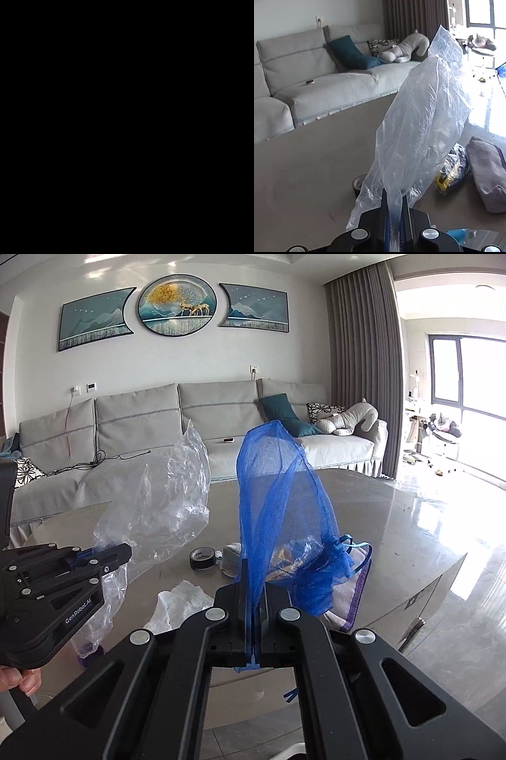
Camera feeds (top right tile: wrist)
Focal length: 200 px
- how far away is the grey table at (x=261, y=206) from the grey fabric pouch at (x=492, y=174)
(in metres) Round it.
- Straight line: 0.44 metres.
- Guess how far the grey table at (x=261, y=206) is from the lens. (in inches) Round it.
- Around 13 inches.
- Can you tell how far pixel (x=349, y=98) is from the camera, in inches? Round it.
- Pixel (x=349, y=98) sits about 58 inches away.
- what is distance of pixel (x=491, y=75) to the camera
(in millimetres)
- Pixel (x=491, y=75) sits about 3168 millimetres away.
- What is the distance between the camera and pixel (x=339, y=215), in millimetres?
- 301 millimetres.
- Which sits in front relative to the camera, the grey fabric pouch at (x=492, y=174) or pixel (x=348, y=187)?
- The grey fabric pouch at (x=492, y=174).
